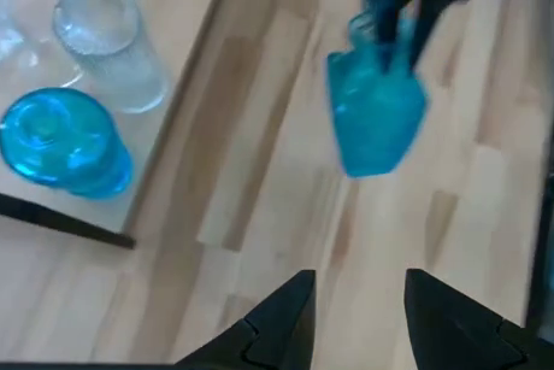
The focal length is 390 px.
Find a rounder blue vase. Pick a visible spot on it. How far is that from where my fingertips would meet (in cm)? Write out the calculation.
Where the fingertips would meet: at (366, 288), depth: about 11.0 cm
Rounder blue vase: at (64, 151), depth: about 24.6 cm
Ahead = object depth - fingertip depth = 24.6 - 11.0 = 13.6 cm
Right of the fingertips: about -18.0 cm
Down from the fingertips: about -6.3 cm
Distance = sqrt(ahead^2 + right^2 + down^2) = sqrt(13.6^2 + (-18.0)^2 + (-6.3)^2) = 23.4 cm
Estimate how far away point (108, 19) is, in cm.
25.6
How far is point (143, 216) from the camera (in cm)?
37.6
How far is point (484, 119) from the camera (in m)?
0.472
